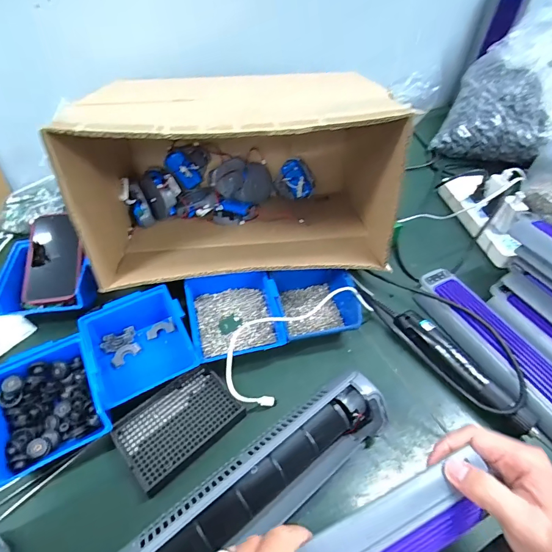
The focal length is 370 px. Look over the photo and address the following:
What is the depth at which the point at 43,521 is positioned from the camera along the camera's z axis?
38.5 cm

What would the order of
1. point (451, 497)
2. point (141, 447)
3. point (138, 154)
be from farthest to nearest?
point (138, 154)
point (141, 447)
point (451, 497)

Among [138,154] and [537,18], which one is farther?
[537,18]

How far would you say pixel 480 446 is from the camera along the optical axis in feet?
1.01

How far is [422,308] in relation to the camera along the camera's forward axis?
57.4cm

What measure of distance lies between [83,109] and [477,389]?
62.4cm

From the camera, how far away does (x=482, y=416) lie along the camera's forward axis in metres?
0.47

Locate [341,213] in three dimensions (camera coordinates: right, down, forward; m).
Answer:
(0.119, -0.115, 0.681)

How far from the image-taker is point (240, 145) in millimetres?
711

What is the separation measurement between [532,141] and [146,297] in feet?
2.66

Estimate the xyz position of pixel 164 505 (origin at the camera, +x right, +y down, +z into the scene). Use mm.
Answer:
(-121, 249, 401)

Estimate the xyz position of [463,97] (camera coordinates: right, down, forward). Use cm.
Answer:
(43.1, -41.1, 85.4)

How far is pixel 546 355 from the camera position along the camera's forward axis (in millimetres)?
509

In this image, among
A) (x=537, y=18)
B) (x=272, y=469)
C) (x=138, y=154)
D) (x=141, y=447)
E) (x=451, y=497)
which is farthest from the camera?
(x=537, y=18)

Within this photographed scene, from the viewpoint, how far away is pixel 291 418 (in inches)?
15.32

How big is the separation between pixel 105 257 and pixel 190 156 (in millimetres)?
265

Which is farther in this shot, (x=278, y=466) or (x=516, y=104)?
(x=516, y=104)

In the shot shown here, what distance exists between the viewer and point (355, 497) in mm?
409

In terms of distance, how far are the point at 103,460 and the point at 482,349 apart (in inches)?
19.78

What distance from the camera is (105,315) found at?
498mm

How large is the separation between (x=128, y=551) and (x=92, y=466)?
0.13 m

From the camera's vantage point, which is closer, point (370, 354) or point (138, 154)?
point (370, 354)

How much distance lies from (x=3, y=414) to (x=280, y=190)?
1.816 feet
